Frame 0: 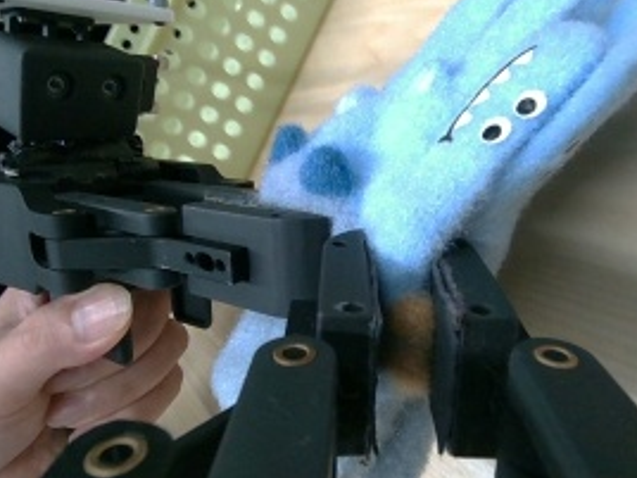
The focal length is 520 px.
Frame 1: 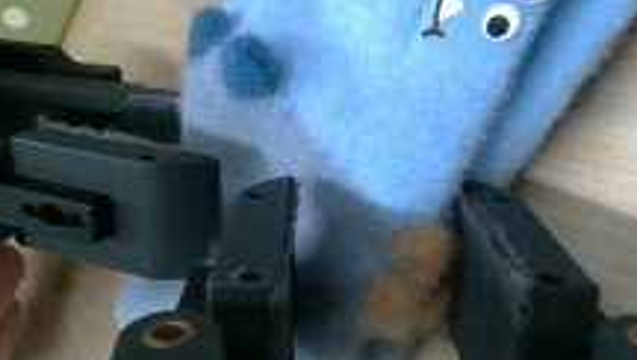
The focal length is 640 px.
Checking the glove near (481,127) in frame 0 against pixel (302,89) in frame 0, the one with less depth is the glove near (481,127) in frame 0.
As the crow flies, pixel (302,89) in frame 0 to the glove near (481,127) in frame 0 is 22.5 centimetres.
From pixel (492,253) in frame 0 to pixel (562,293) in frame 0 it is 4.6 centimetres.
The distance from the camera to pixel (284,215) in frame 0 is 10.5 centimetres.
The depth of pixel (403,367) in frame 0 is 8.8 centimetres.
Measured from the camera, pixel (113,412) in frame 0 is 19.0 centimetres away.
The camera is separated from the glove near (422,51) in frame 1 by 10.6 centimetres.
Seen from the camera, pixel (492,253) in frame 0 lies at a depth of 9.6 centimetres.
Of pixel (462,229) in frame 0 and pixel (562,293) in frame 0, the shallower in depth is pixel (462,229) in frame 0.
